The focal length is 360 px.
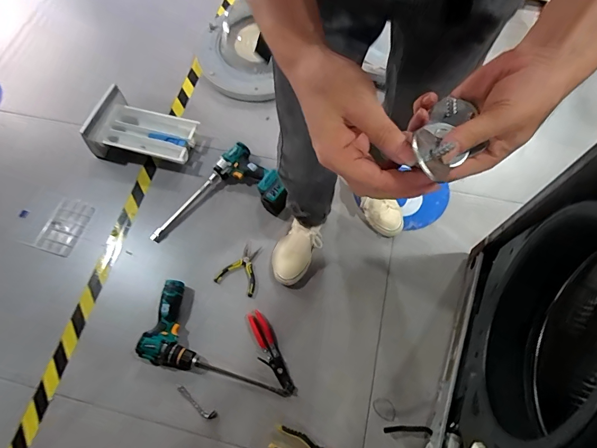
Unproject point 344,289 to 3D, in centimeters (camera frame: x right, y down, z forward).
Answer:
(12.3, 17.6, 97.0)

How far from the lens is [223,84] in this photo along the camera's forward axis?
126.9cm

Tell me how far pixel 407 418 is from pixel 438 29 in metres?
0.780

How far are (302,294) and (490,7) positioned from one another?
0.716 m

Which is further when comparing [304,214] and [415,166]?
[304,214]

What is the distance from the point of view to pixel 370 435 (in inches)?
31.62

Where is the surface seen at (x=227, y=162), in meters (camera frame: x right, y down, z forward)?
(-0.218, -0.187, 1.105)

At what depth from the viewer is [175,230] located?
41.05 inches

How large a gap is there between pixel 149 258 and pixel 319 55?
0.885m

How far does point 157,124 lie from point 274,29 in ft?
3.478

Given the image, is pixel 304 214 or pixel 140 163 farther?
pixel 140 163

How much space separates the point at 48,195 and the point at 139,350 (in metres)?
0.565

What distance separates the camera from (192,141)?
1169 mm

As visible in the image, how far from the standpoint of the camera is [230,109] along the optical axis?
1224 millimetres

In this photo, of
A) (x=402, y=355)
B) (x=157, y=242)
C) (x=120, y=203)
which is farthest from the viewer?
(x=120, y=203)

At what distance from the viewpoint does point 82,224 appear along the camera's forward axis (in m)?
1.037

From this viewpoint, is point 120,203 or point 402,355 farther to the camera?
point 120,203

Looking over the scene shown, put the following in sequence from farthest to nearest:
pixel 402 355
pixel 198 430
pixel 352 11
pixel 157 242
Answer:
pixel 157 242 → pixel 402 355 → pixel 198 430 → pixel 352 11

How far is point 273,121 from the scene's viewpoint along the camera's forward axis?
4.122 feet

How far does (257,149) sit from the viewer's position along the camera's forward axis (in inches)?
49.49

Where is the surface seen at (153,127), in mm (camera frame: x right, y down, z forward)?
(-487, -323, 1215)

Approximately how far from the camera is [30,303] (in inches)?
38.87

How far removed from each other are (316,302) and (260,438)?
33.3 cm
